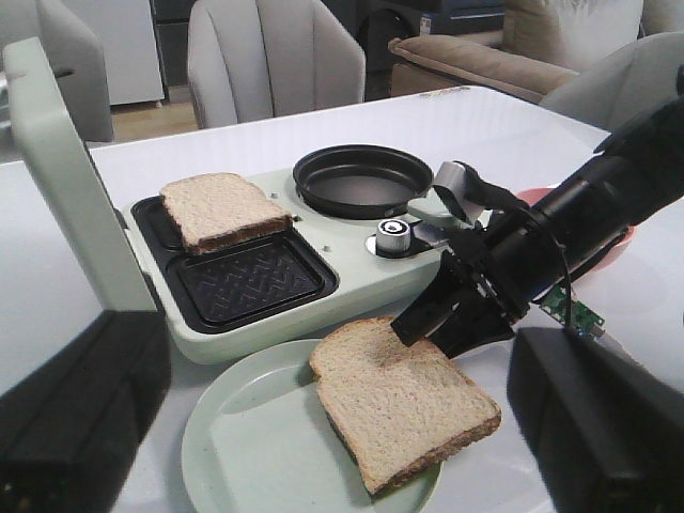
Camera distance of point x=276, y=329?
42.9cm.
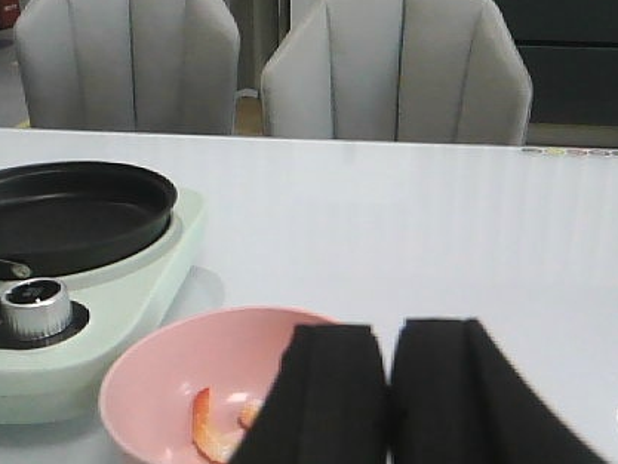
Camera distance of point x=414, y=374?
10.0cm.
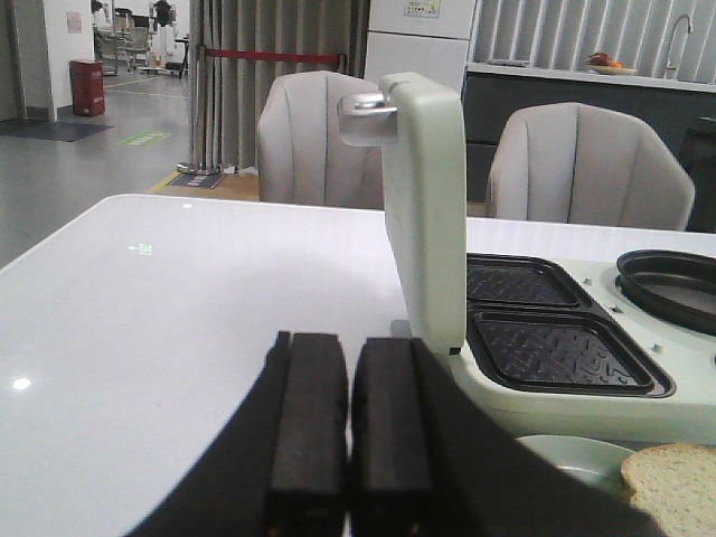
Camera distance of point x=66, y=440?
36.7cm.
